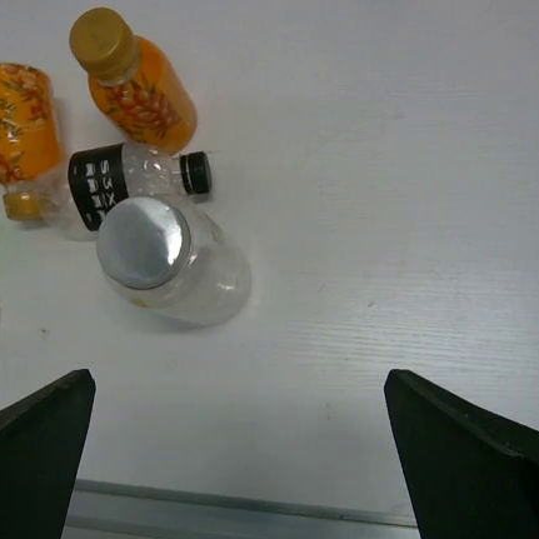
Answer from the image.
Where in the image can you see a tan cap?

(101, 41)

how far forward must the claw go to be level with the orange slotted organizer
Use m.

Not in this picture.

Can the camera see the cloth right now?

No.

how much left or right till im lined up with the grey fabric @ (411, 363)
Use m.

Grey fabric not visible.

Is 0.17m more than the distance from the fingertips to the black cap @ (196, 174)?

No.

